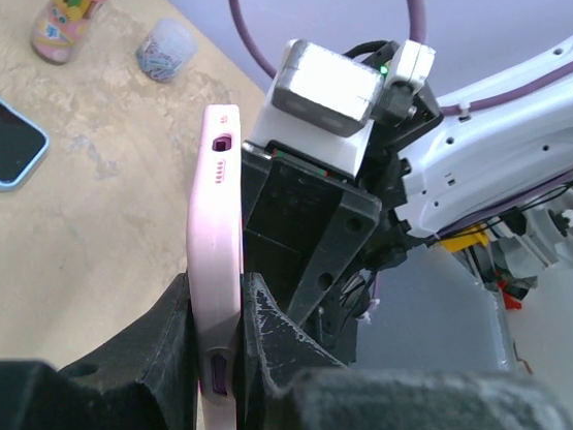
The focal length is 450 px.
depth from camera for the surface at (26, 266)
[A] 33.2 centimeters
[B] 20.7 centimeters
[A] 33.2 centimeters
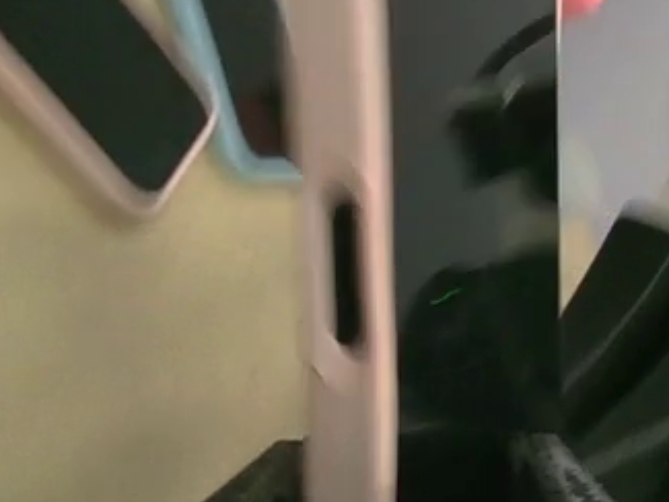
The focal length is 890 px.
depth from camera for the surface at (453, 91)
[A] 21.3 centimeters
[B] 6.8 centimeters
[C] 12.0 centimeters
[C] 12.0 centimeters
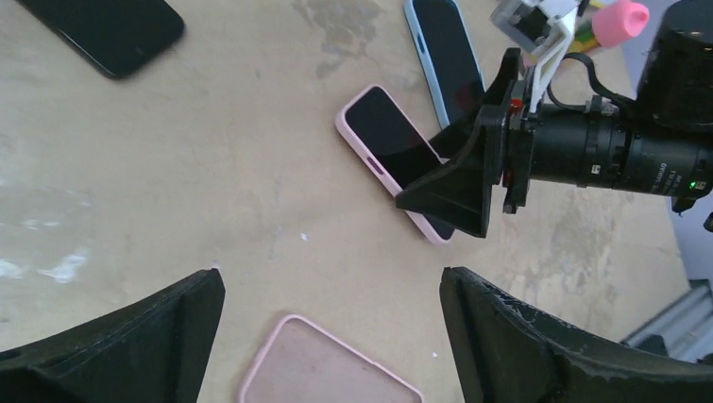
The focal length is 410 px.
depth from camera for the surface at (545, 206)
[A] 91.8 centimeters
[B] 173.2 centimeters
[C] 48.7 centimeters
[C] 48.7 centimeters
